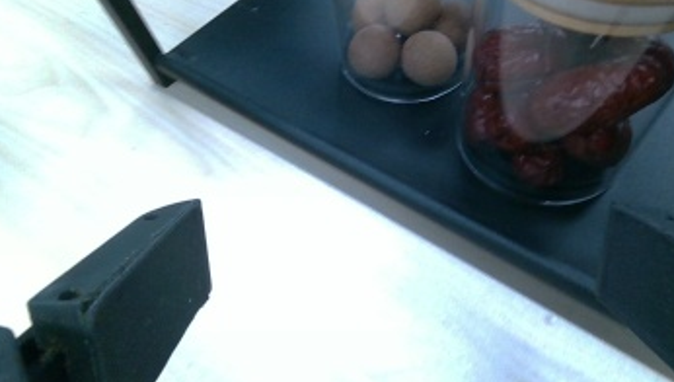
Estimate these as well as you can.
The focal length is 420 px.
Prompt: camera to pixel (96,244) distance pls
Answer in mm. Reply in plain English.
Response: Somewhere near 176 millimetres.

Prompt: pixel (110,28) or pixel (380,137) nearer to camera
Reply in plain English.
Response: Pretty sure it's pixel (380,137).

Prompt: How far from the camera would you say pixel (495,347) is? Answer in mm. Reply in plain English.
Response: It's roughly 133 millimetres from the lens.

